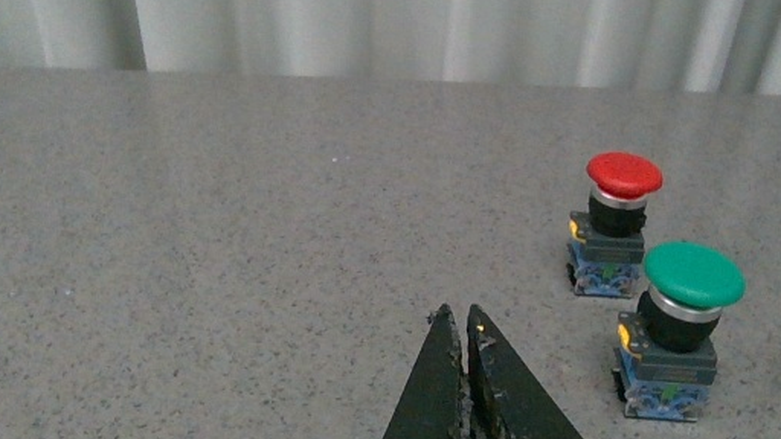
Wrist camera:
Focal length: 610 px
The green-capped button at (690, 273) measures 0.036 metres across.
The camera is separated from the green-capped button at (690, 273) by 0.242 metres.
